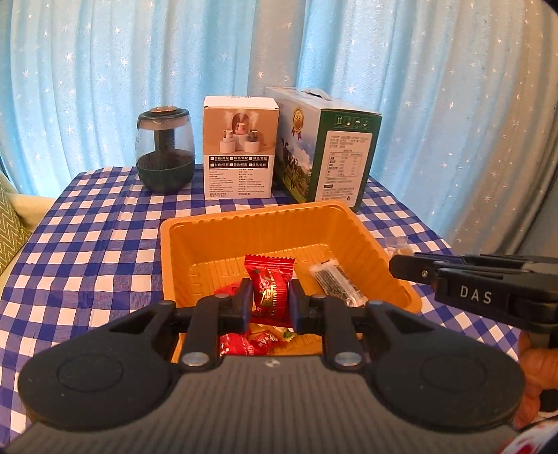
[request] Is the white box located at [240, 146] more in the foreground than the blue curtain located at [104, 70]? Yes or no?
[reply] Yes.
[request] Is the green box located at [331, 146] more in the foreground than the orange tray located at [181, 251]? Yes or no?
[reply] No.
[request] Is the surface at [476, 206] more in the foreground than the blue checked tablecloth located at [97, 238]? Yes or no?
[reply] No.
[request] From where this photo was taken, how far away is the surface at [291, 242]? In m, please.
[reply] The surface at [291, 242] lies at roughly 0.398 m from the camera.
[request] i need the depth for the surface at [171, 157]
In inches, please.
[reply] From the viewpoint of this photo, the surface at [171, 157] is 19.4 in away.
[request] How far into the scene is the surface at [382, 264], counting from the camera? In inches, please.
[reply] The surface at [382, 264] sits 12.5 in from the camera.
